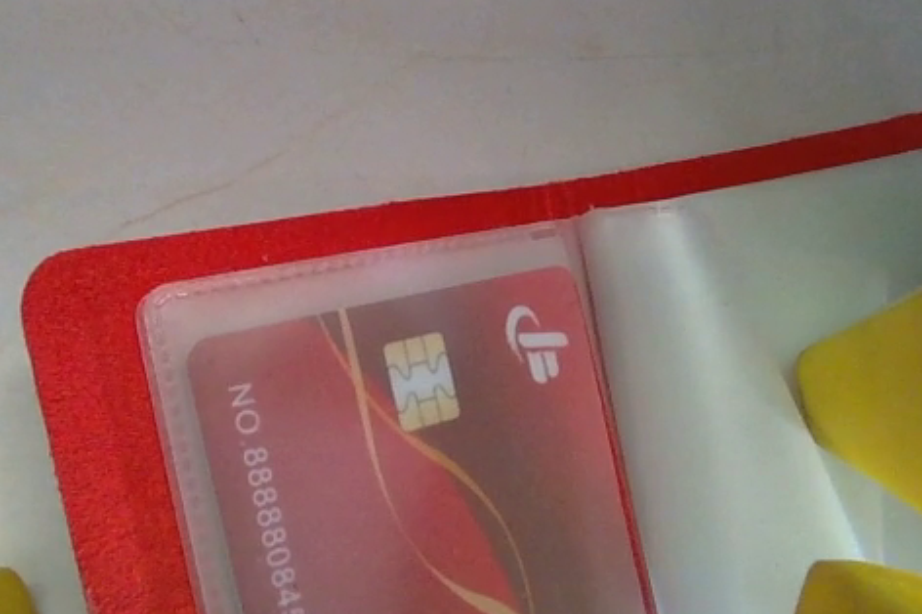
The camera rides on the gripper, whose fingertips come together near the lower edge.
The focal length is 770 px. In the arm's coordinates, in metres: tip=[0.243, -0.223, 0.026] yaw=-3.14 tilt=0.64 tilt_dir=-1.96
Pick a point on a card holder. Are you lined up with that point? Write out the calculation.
Card holder: pixel (88, 438)
Spot straight below the gripper: (412, 603)
Offset right in the image ≈ -0.038 m
Offset up in the image ≈ 0.020 m
Image right, in the arm's axes = (cos(yaw), sin(yaw)) = (cos(-3.14), sin(-3.14)) = (-1.000, -0.002)
Image up, in the arm's axes = (-sin(yaw), cos(yaw)) = (0.002, -1.000)
Move = offset right × image right + offset up × image up = -0.038 × (-1.000, -0.002) + 0.020 × (0.002, -1.000) = (0.038, -0.020) m
New position = tip + move = (0.243, -0.223) + (0.038, -0.020) = (0.281, -0.243) m
Distance to move = √(0.038² + (-0.020)²) = 0.043 m
Lined up (within 0.02 m)? 0.043 ≥ 0.02, so no
